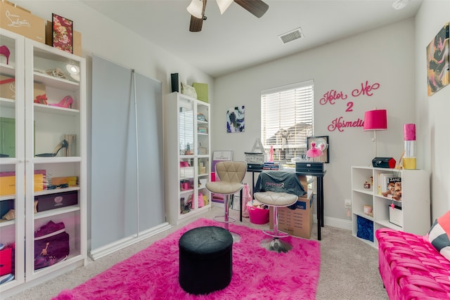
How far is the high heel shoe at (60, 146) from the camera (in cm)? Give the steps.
Edges: (36, 156), (66, 140)
True size across the line of sight ~ 35.5 cm
Apparent size = sqrt((66 - 36)**2 + (156 - 140)**2) = 34 px
Focal length ~ 190 px
Depth = focal length * true size / apparent size = 190 * 35.5 / 34 = 198.4 cm
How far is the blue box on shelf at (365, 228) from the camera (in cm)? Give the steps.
Edges: (357, 215), (373, 242)
True size across the line of sight ~ 39.8 cm
Apparent size = sqrt((373 - 357)**2 + (242 - 215)**2) = 31 px
Depth = focal length * true size / apparent size = 190 * 39.8 / 31 = 243.9 cm
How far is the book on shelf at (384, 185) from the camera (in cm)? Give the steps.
Edges: (382, 173), (382, 195)
True size across the line of sight ~ 25.9 cm
Apparent size = 195 - 173 = 22 px
Depth = focal length * true size / apparent size = 190 * 25.9 / 22 = 223.7 cm
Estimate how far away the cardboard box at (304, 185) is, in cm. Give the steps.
Edges: (302, 175), (305, 197)
True size across the line of sight ~ 30.2 cm
Apparent size = sqrt((305 - 302)**2 + (197 - 175)**2) = 22 px
Depth = focal length * true size / apparent size = 190 * 30.2 / 22 = 260.8 cm
